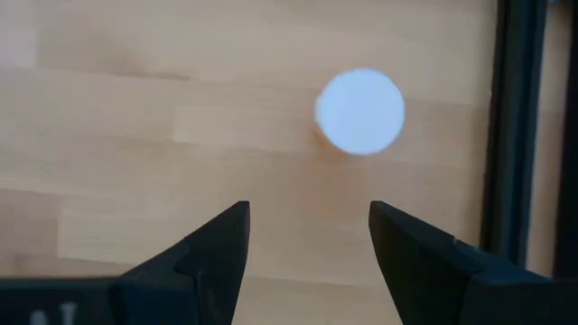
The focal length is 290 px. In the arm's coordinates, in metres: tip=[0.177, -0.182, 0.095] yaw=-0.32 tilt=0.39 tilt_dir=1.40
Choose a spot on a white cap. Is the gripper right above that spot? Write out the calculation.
White cap: at (359, 106)
Going straight down, the gripper lands at: (310, 190)
Offset right in the image: about 0.024 m
Offset up in the image: about 0.047 m
Image right, in the arm's axes = (cos(yaw), sin(yaw)) = (cos(-0.32), sin(-0.32)) = (0.949, -0.315)
Image up, in the arm's axes = (-sin(yaw), cos(yaw)) = (0.315, 0.949)
Move = offset right * image right + offset up * image up = 0.024 * (0.949, -0.315) + 0.047 * (0.315, 0.949) = (0.038, 0.037) m
Target = tip + move = (0.177, -0.182) + (0.038, 0.037) = (0.215, -0.145) m
Distance to move = sqrt(0.038^2 + 0.037^2) = 0.053 m
Lined up (within 0.02 m)? 0.053 >= 0.02, so no
